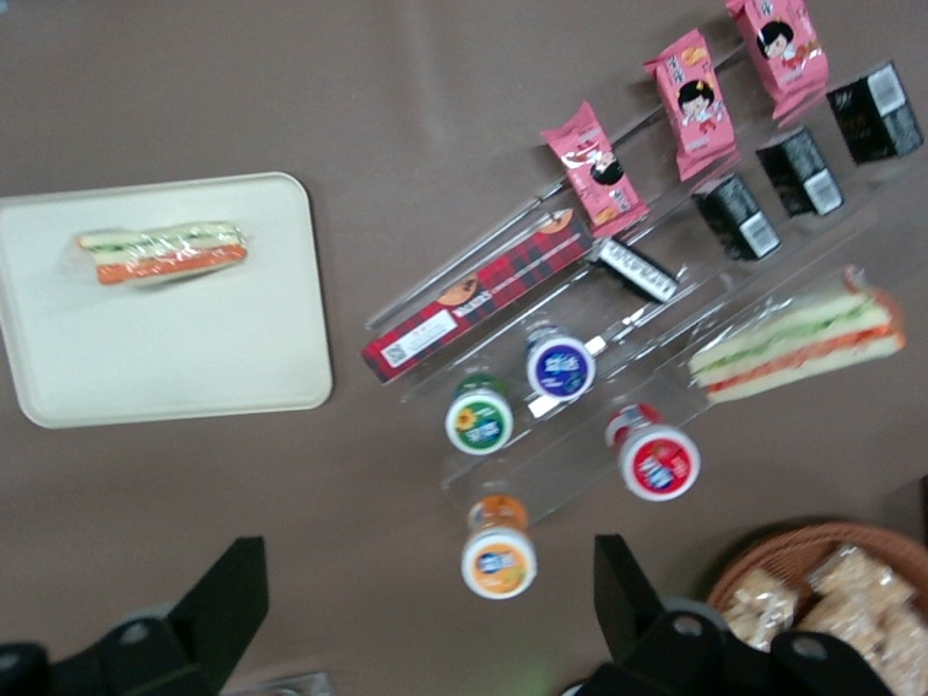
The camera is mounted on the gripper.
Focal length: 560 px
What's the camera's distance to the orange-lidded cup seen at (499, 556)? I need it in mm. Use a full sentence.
The picture puts the orange-lidded cup seen at (499, 556) at a depth of 428 millimetres.
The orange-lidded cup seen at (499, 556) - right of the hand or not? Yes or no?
Yes
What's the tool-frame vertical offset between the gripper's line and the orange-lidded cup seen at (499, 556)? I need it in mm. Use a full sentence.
The gripper's vertical error to the orange-lidded cup seen at (499, 556), expressed in its own frame, is 140 millimetres down.
